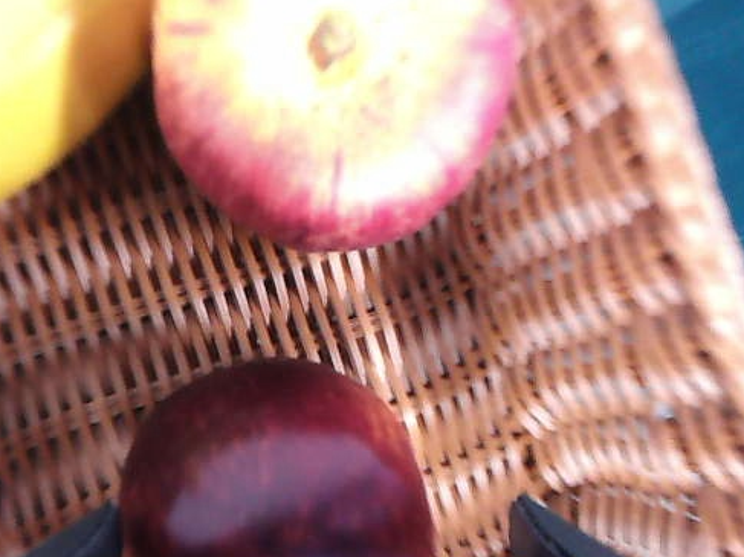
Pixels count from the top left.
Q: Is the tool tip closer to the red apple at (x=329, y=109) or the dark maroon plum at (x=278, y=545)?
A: dark maroon plum
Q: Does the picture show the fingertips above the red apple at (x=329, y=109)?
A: no
